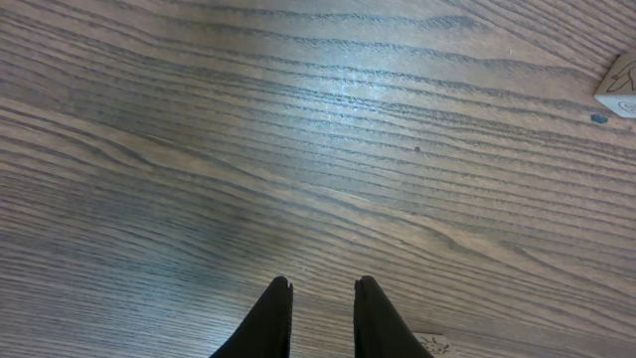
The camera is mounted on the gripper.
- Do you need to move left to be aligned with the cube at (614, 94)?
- no
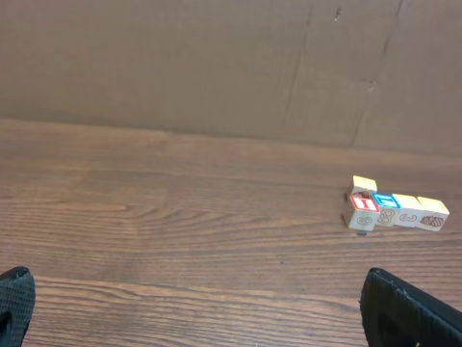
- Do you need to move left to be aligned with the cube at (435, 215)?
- no
